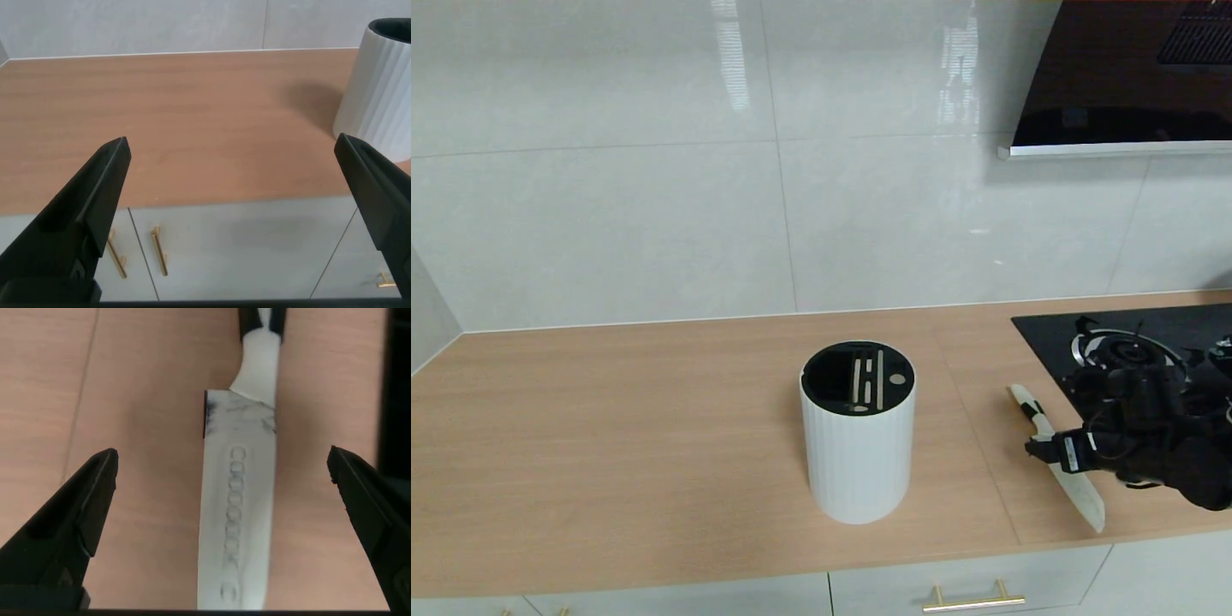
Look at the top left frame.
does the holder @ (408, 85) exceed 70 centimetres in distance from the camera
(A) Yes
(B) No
B
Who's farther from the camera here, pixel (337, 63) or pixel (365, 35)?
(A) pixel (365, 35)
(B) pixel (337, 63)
B
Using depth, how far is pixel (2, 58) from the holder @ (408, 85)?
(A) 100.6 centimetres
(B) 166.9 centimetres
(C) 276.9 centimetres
A
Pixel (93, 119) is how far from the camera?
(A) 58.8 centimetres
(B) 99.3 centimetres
A
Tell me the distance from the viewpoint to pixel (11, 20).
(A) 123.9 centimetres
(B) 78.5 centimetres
B
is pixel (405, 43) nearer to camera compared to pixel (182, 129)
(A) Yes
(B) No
A
